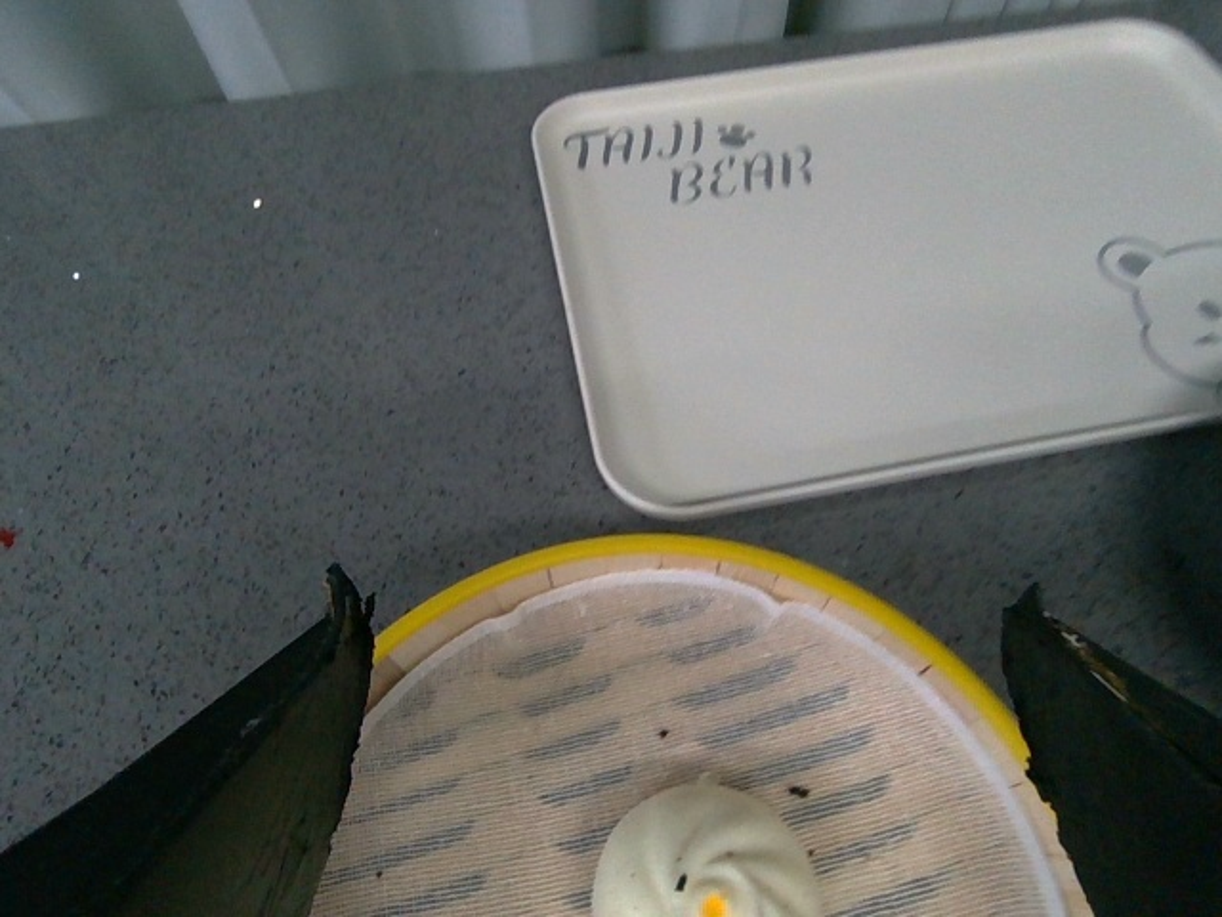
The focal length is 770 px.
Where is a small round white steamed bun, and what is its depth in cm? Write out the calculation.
Position in the image: (701, 849)
Edge pixels: (606, 847), (800, 847)
Apparent span = 800 - 606 = 194 px
Real span: about 5.0 cm
Distance = focal length * real span / apparent span = 770 * 5.0 / 194 = 19.8 cm
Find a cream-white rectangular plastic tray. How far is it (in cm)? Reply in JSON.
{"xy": [888, 266], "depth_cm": 37.0}
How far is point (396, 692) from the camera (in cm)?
22.6
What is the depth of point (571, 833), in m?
0.22
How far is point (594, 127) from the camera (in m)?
0.44
